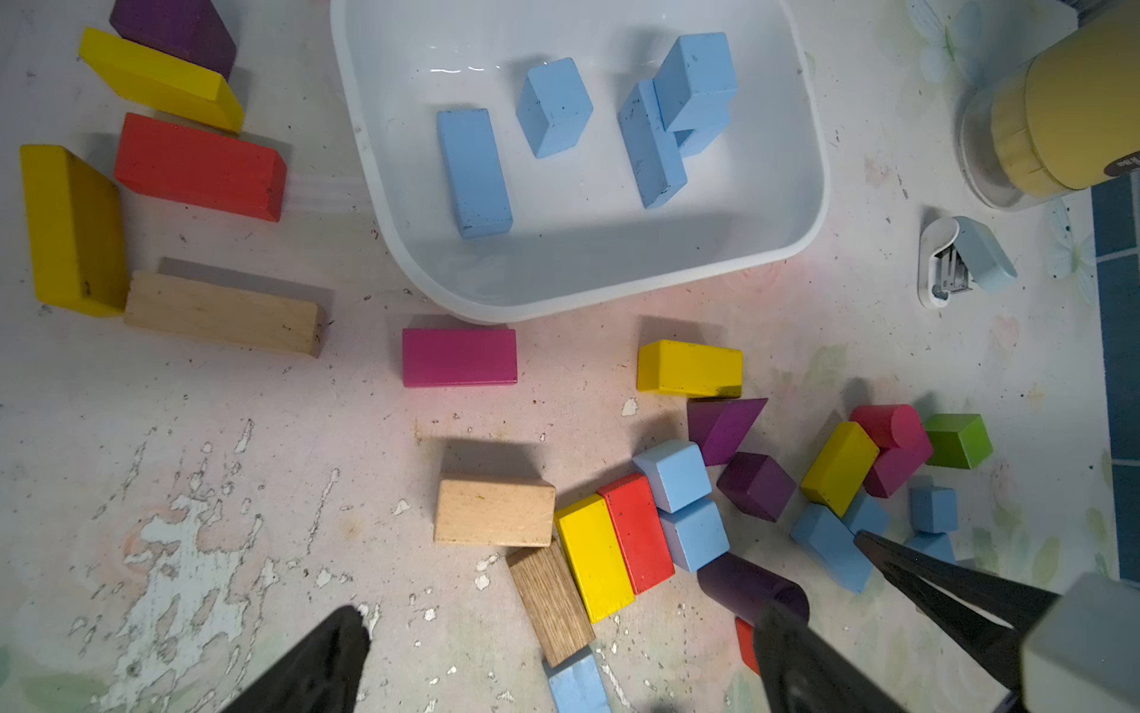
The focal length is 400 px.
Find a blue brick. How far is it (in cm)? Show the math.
Pixel: (469, 147)
Opposite edges: (449, 177), (500, 166)
Size in the image = sqrt((500 - 449)^2 + (177 - 166)^2) = 52 px
Real size: about 2.9 cm
Distance = focal length * real size / size in the image = 400 * 2.9 / 52 = 22.3 cm
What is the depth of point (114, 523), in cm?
17.7
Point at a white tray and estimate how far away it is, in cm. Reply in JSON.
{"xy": [429, 55], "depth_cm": 21.4}
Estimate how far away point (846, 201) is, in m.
0.318
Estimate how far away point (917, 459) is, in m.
0.307
